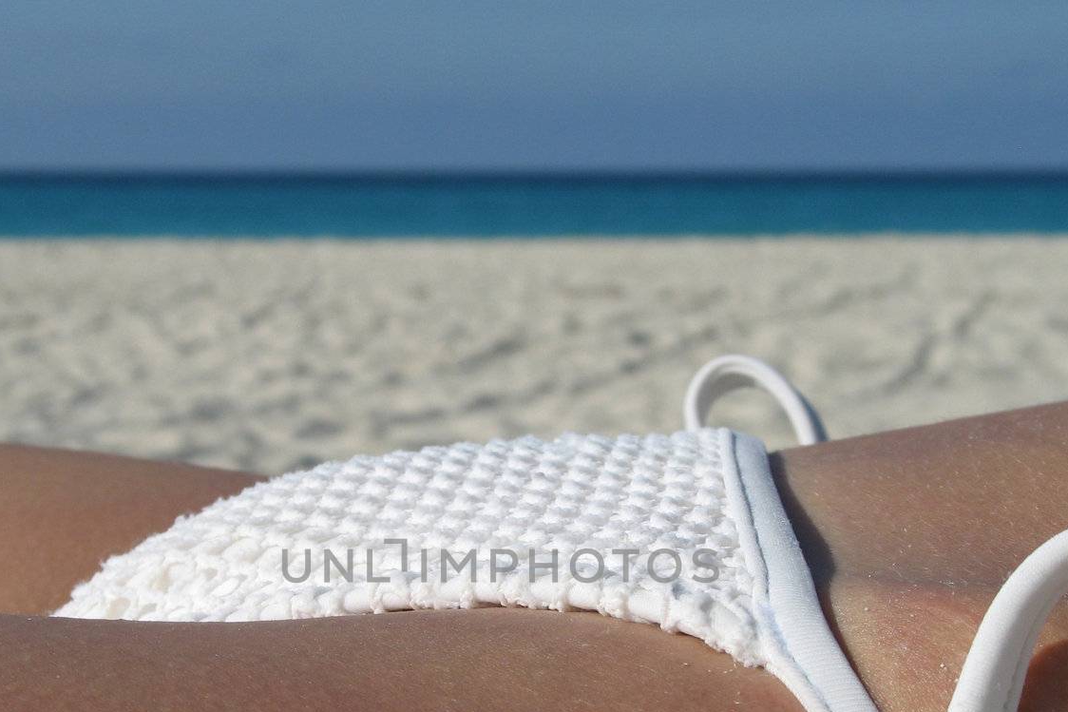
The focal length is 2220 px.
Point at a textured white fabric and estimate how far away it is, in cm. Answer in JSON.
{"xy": [458, 522], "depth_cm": 43.3}
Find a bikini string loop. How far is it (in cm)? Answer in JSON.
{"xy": [748, 375], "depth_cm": 57.3}
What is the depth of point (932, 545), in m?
0.405
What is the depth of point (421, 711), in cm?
36.1
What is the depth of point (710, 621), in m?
0.375
